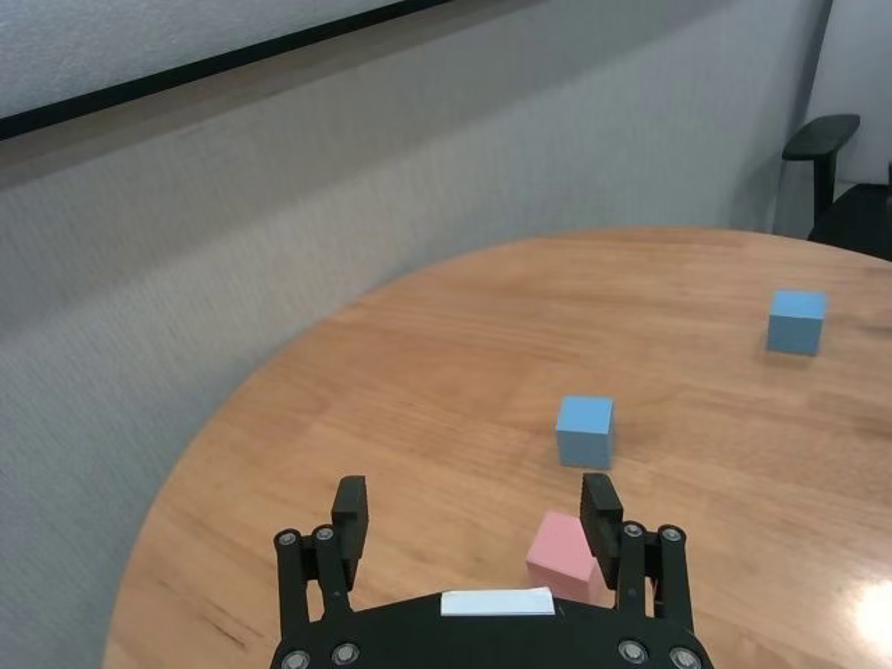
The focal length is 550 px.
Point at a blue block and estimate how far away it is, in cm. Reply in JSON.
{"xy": [583, 431], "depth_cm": 30.7}
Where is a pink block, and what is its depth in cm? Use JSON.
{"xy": [562, 563], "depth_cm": 24.4}
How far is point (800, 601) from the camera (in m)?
0.237
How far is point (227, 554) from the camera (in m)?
0.331
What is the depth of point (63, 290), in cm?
40.1
